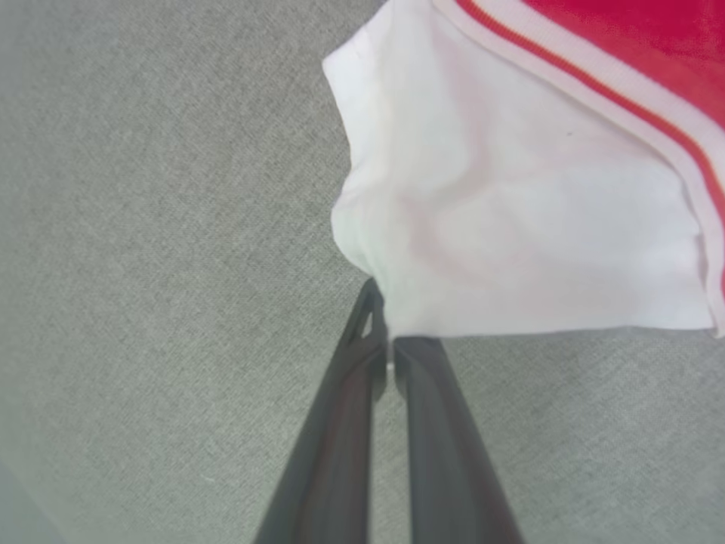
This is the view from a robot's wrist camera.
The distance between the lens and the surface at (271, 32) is 14 cm.
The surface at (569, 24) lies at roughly 10 cm from the camera.
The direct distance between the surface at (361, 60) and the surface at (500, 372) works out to 13 cm.
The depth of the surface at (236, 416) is 18 cm.
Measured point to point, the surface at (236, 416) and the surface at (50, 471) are 16 cm apart.
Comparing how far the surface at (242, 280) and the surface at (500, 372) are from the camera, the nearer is the surface at (500, 372).
